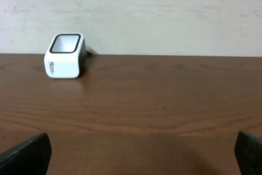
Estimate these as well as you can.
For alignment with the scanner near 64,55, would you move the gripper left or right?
left
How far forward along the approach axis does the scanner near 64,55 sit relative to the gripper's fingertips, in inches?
roughly 14.5 inches
